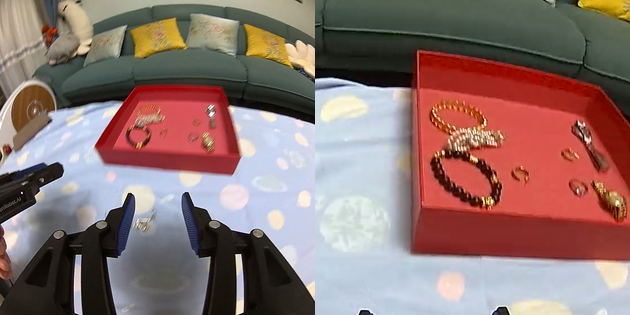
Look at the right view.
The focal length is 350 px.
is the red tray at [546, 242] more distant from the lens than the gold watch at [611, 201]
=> no
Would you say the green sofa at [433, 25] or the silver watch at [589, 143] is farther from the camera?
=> the green sofa
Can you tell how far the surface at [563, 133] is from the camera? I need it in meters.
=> approximately 0.412 meters
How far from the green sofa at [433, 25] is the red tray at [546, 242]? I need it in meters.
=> approximately 0.730 meters
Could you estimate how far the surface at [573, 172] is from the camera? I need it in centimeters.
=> approximately 35.6 centimeters
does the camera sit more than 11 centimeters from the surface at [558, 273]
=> yes
